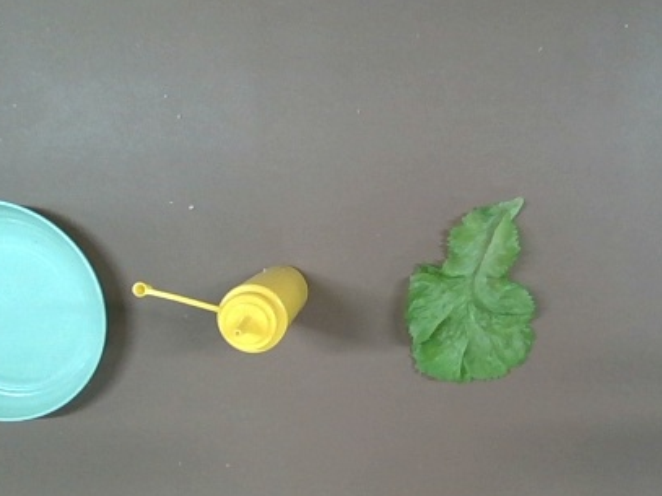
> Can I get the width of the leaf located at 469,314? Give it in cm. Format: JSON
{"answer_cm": 10}
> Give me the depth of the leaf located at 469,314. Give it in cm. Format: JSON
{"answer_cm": 55}
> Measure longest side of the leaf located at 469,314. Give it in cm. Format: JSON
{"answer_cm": 14}
